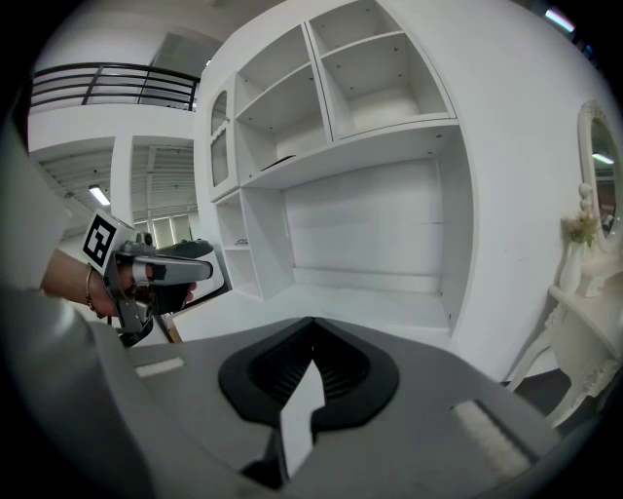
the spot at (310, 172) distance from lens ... 515 mm
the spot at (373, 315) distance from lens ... 430 mm
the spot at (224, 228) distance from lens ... 725 mm
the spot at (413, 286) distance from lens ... 497 mm
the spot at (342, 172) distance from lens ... 563 mm
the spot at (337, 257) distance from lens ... 665 mm
